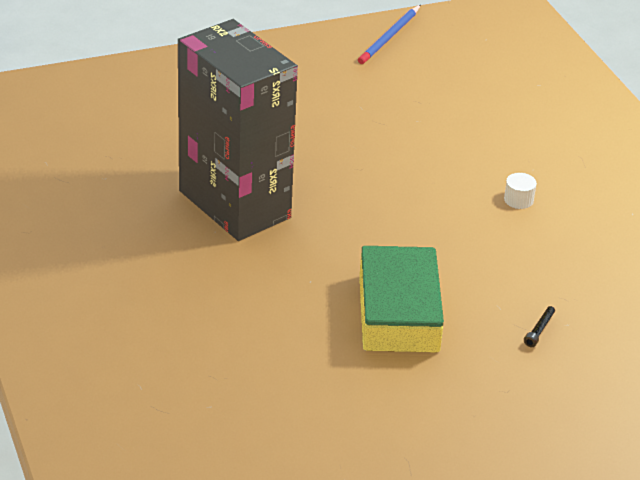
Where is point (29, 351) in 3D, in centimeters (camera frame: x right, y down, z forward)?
(-24.4, 9.4, 140.0)

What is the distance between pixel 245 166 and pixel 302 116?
0.742ft

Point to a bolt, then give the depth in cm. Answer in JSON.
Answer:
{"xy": [538, 328], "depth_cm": 143.8}

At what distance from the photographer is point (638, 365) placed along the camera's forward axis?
4.660ft

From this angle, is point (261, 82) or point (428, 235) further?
point (428, 235)

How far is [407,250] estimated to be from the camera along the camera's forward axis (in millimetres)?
1472

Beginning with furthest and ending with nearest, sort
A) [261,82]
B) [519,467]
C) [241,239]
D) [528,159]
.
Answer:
1. [528,159]
2. [241,239]
3. [261,82]
4. [519,467]

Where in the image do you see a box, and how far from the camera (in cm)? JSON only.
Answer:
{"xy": [236, 127], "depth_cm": 145.3}

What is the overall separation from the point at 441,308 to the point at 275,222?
210 mm

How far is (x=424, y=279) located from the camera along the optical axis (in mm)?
1441

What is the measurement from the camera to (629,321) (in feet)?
4.81

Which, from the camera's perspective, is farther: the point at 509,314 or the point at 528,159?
the point at 528,159

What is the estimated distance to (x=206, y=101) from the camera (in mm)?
1478

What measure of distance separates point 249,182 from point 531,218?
0.908 feet

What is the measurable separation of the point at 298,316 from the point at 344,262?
87 millimetres

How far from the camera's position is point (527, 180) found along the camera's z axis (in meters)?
1.58

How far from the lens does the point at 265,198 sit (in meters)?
1.52

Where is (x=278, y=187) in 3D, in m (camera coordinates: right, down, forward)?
(-0.038, -0.048, 1.523)

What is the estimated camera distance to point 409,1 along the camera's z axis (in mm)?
3185
